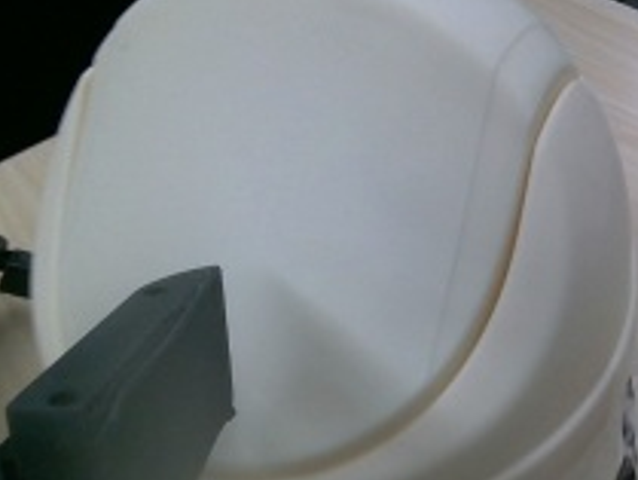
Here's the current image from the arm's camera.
**Question:** Which one is farther, camera-wise: pixel [544, 307] or pixel [410, 429]?
**Answer:** Pixel [544, 307]

**Question:** What distance separates pixel [206, 184] from the camera (inches)? A rough figure will do. Don't use digits.
**Answer:** Five inches

**Question:** Which sits closer to the camera, pixel [325, 374] or pixel [312, 285], in this frame?
**Answer:** Pixel [325, 374]

